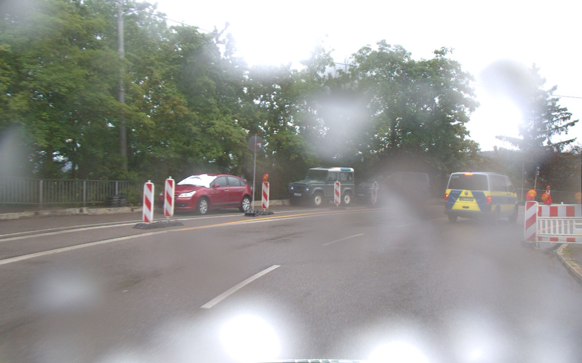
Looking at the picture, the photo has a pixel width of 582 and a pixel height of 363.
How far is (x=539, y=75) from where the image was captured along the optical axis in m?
47.3

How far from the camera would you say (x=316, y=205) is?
80.4 ft

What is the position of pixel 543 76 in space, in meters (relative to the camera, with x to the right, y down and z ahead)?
(23.68, -9.29, 46.75)

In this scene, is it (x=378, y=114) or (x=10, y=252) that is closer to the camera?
(x=10, y=252)

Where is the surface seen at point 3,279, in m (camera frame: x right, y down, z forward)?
(-4.09, 1.35, 6.86)

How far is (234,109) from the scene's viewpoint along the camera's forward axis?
89.8 feet

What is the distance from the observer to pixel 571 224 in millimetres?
21665

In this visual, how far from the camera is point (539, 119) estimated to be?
47580 millimetres

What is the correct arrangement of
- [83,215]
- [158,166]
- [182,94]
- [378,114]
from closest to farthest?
[83,215]
[158,166]
[182,94]
[378,114]

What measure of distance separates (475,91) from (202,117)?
64.8ft

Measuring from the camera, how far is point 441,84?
108 ft

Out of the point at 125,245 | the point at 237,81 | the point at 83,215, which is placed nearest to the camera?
the point at 125,245

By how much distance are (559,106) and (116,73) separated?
43.1 meters

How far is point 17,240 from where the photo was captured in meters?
10.4

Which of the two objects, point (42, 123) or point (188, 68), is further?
point (188, 68)

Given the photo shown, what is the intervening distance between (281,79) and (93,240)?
2066 cm

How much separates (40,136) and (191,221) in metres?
5.42

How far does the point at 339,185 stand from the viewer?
939 inches

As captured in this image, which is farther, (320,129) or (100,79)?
(320,129)

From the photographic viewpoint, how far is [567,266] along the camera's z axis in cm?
966

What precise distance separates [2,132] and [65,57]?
396cm

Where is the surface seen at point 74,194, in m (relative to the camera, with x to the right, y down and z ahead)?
(-9.19, 0.64, 20.30)

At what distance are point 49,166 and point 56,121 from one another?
2403 mm
